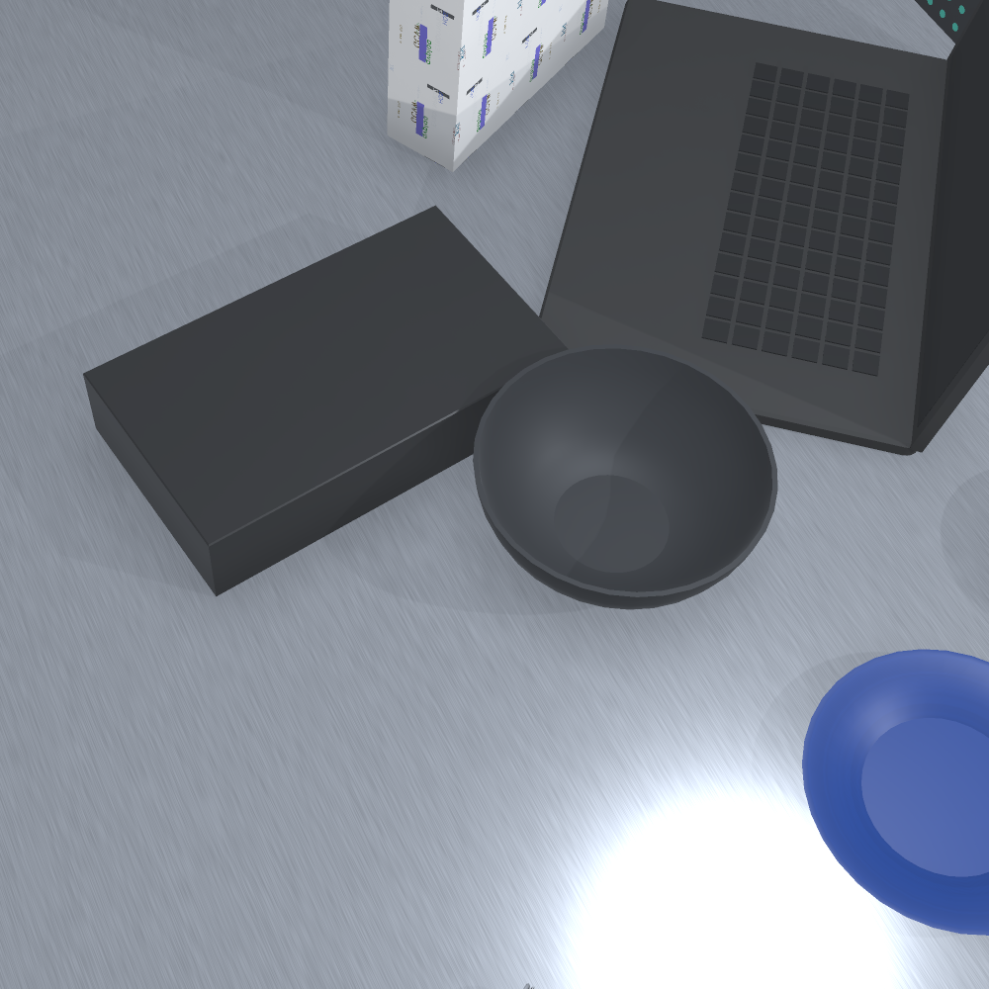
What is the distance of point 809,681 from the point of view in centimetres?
86.9

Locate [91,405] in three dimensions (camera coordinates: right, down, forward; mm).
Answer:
(-232, -51, 908)

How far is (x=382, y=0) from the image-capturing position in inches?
45.60

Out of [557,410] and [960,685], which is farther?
[557,410]

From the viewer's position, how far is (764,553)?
2.998ft

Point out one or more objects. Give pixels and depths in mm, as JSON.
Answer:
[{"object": "box", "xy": [316, 395], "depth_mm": 887}]

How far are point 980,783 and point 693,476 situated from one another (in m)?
0.23

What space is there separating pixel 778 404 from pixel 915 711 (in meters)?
0.21

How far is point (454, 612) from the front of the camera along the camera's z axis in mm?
878

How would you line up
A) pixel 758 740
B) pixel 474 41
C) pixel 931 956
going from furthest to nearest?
pixel 474 41, pixel 758 740, pixel 931 956

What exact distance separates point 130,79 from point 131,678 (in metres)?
0.47

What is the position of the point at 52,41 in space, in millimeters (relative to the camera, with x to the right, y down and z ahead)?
(-310, -319, 1110)

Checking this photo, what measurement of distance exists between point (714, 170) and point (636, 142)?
5.7cm

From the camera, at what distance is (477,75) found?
1.02m

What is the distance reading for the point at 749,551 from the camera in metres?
0.84

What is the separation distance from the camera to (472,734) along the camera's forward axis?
83.8 centimetres

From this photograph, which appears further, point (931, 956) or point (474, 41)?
point (474, 41)

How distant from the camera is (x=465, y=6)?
3.124ft
